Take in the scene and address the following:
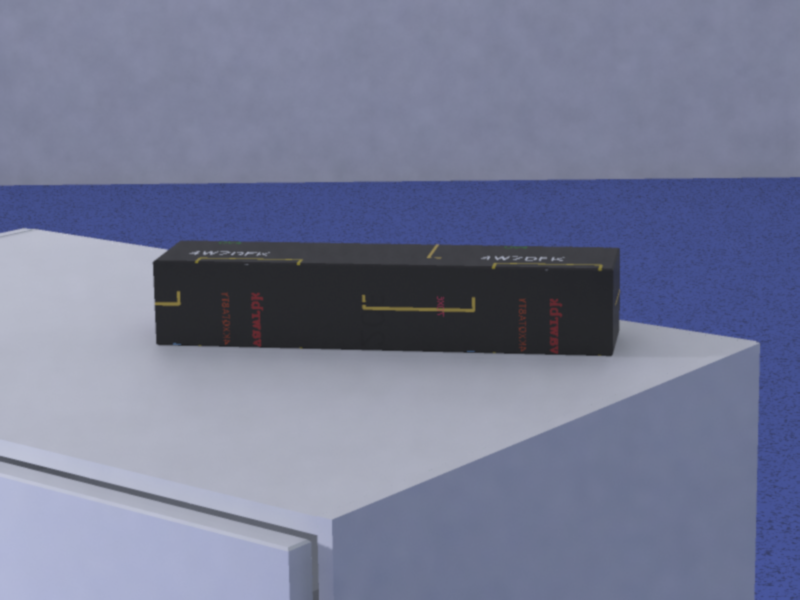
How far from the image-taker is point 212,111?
4.68m

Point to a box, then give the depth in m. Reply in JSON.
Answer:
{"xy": [389, 297], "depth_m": 0.951}

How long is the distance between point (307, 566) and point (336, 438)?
0.311 feet

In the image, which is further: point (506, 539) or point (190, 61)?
point (190, 61)

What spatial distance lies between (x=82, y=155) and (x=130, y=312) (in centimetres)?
373.2

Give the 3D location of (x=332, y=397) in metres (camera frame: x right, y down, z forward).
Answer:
(-0.028, 0.040, 0.884)

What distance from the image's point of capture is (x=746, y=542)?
0.97 meters

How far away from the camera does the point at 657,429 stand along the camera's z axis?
897mm

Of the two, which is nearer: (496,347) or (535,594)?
(535,594)

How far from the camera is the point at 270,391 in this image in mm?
895

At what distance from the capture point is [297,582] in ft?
2.42

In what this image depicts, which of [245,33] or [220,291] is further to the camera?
[245,33]

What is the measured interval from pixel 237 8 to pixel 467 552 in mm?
3916

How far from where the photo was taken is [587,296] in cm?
93.6

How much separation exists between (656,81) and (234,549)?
397.3 cm

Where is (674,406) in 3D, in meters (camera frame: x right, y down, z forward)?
(0.115, 0.045, 0.906)

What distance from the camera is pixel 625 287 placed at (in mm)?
3648

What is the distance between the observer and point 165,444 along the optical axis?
2.700 feet
